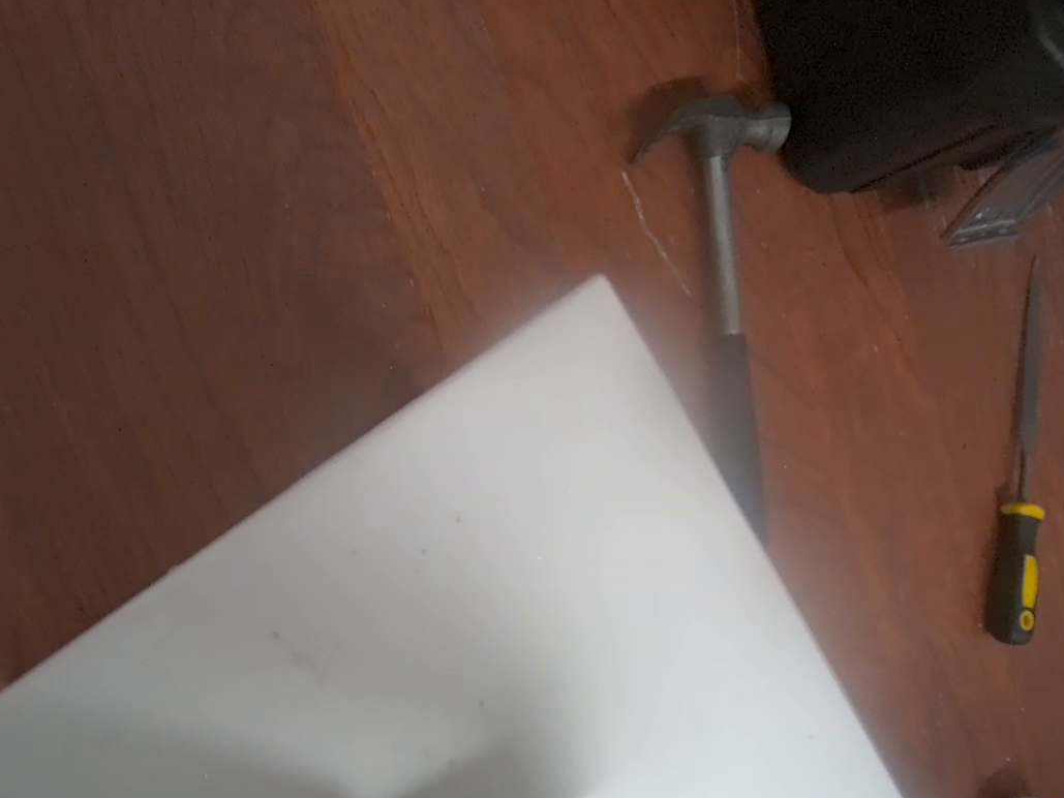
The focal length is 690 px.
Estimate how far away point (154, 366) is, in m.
0.216
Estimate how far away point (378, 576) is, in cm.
9.9
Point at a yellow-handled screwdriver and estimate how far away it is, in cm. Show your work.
Pixel: (1015, 570)
Edge pixels: (1009, 643), (1037, 259)
Size in pixels = sqrt((1037 - 1009)^2 + (643 - 259)^2) = 385 px
True size ≈ 17.1 cm
Distance = focal length * true size / size in pixels = 690 * 17.1 / 385 = 30.6 cm
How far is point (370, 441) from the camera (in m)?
0.100
